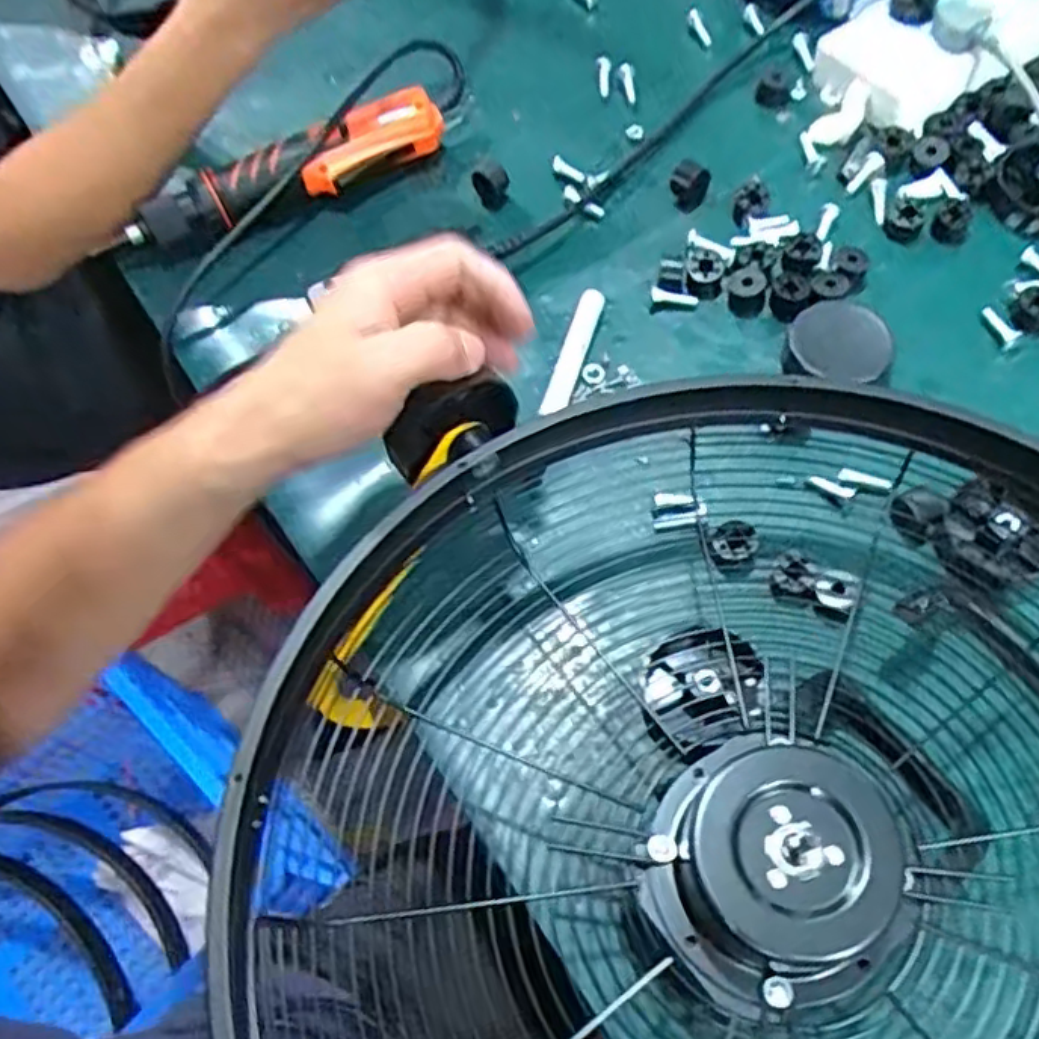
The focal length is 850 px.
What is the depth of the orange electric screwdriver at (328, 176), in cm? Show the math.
Edge pixels: (116, 245), (443, 113)
Actual size across the line of sight ≈ 25.2 cm
Apparent size = √((443 − 116)² + (245 − 113)²) = 353 px
Depth = focal length × actual size / apparent size = 850 × 25.2 / 353 = 60.7 cm
